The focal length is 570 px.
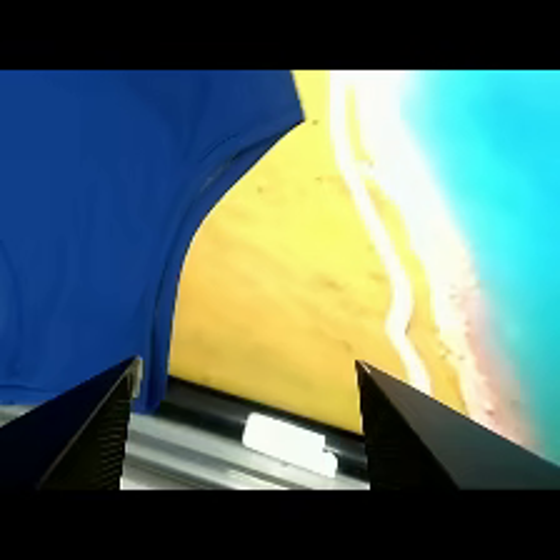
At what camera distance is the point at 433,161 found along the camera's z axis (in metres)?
0.273

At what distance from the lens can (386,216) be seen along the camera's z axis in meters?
0.285

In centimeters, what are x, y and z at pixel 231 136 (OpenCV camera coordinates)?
(-0.6, -8.9, 29.2)

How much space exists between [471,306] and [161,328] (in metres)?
0.169

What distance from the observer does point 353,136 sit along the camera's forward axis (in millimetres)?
280

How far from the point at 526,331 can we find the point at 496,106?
10.8 cm

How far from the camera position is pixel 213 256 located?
1.033 feet

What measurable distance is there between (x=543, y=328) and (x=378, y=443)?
194 millimetres

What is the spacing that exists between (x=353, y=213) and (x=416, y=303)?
5.6 centimetres

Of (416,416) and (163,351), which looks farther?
(163,351)

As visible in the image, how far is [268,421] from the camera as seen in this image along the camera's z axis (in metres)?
0.332

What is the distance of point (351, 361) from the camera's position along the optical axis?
0.151 m

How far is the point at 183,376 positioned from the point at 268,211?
110 millimetres

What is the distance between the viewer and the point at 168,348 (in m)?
0.335

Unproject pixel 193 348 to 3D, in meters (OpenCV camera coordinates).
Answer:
(-0.029, 0.022, 0.333)

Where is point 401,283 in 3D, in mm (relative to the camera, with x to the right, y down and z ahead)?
(81, -14, 293)

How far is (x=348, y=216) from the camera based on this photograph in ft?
0.952

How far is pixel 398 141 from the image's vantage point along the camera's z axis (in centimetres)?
27.5

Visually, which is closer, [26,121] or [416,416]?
[416,416]

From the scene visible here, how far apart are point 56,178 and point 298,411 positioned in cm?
19.1
